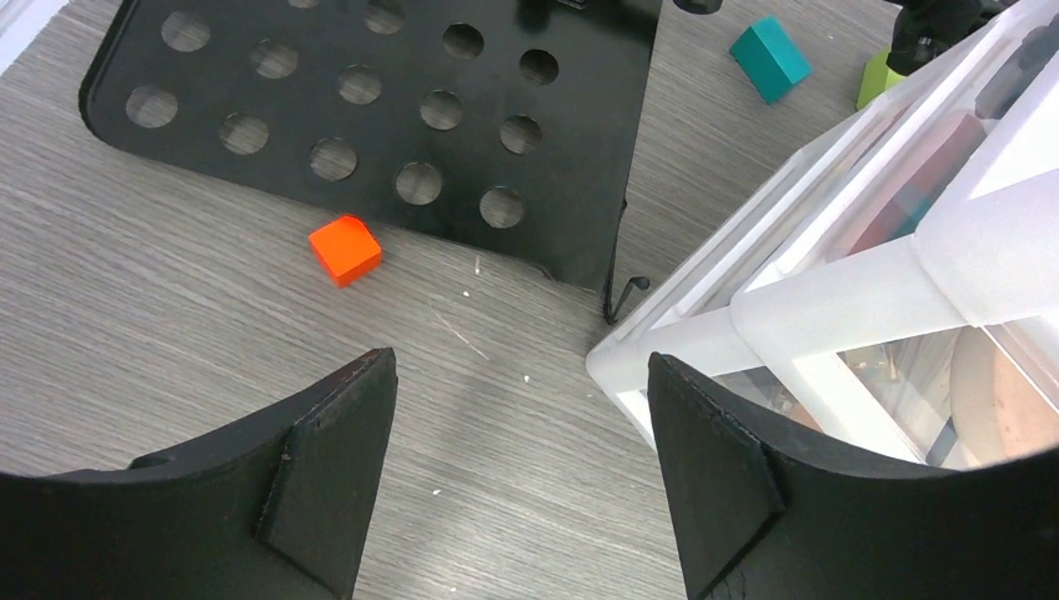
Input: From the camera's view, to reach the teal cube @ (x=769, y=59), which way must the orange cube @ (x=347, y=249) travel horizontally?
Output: right
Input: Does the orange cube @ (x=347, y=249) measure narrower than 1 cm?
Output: no
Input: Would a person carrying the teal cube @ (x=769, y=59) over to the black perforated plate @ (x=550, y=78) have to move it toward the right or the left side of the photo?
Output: left
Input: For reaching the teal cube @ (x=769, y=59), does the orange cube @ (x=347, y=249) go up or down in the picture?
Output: up
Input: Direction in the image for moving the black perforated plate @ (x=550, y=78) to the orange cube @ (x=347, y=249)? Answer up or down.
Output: down
